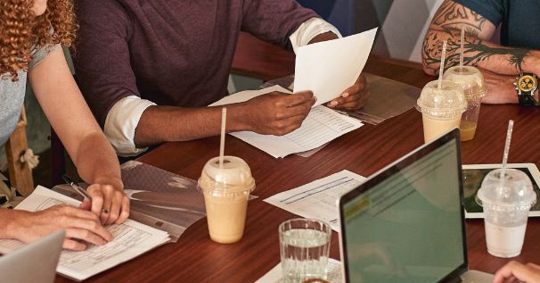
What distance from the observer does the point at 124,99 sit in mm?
2492

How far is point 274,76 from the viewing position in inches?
117

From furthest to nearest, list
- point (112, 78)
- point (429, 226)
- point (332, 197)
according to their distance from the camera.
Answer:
point (112, 78) > point (332, 197) > point (429, 226)

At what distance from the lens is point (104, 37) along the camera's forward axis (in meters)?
2.58

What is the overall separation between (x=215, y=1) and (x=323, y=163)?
812 millimetres

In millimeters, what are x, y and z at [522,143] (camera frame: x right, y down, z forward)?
(560, 4, 2341)

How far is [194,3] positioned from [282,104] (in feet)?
2.12

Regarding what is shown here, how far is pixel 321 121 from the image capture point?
2.40 m

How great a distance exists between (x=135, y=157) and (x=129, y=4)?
0.39m

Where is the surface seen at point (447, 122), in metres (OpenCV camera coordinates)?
(0.38, -0.04, 2.24)

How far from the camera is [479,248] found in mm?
1833

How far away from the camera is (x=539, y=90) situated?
255cm

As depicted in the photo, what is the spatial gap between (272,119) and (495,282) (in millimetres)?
758

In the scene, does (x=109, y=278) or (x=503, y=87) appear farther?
(x=503, y=87)

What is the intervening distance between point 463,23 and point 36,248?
181cm

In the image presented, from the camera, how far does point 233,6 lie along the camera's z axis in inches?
114

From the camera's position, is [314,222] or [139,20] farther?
[139,20]

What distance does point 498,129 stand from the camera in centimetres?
241

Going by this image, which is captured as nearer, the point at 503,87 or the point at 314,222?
the point at 314,222

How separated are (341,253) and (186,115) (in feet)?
3.24

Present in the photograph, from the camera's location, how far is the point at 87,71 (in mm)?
2566

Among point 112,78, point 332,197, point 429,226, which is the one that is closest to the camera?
point 429,226

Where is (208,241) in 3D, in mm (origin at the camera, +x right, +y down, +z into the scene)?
(-109, 175, 1855)
